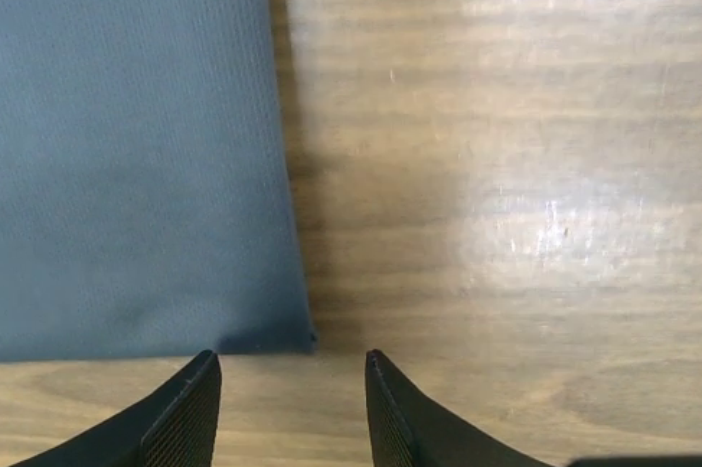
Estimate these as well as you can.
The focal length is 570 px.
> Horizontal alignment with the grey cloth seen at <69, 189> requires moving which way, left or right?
Left, that's it.
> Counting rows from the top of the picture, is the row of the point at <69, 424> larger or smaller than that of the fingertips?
The row number is larger for the point at <69, 424>.
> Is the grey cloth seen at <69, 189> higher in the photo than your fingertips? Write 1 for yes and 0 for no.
1.
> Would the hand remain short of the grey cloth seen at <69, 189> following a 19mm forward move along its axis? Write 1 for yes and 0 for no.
1
